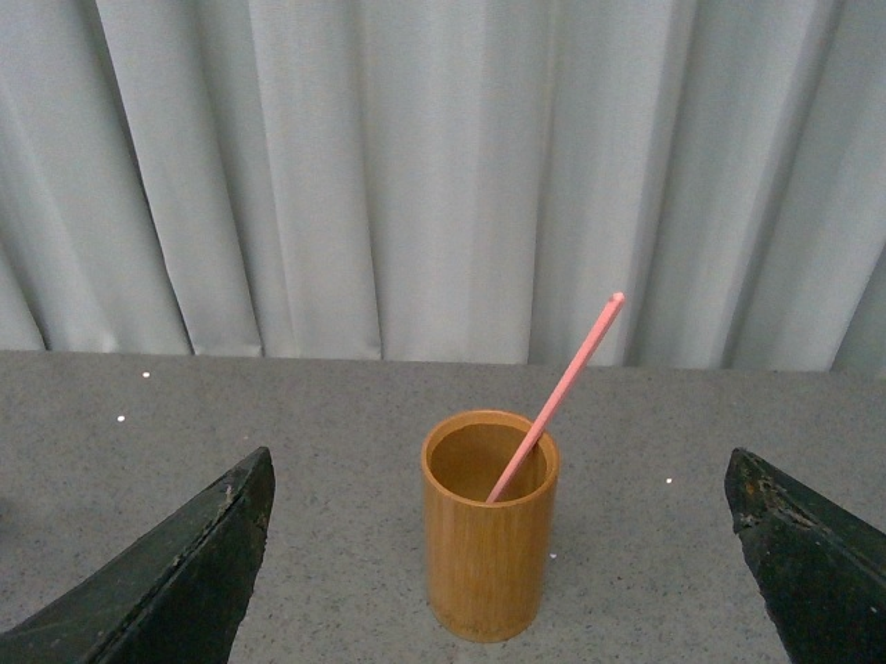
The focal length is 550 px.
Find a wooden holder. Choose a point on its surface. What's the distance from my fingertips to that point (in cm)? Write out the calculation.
Where the fingertips would meet: pixel (486, 462), depth ≈ 10.0 cm
Wooden holder: pixel (487, 547), depth ≈ 30.0 cm
Forward = object depth - fingertip depth = 30.0 - 10.0 = 20.0 cm
Right of the fingertips ≈ 1.6 cm
Down from the fingertips ≈ 9.1 cm
Straight-line distance = √(forward² + right² + down²) = √(20.0² + 1.6² + 9.1²) = 22.0 cm
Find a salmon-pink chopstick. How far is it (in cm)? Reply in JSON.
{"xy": [616, 300], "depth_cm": 30.8}
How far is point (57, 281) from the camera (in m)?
0.619
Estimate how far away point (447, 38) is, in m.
0.465
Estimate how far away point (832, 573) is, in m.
0.075
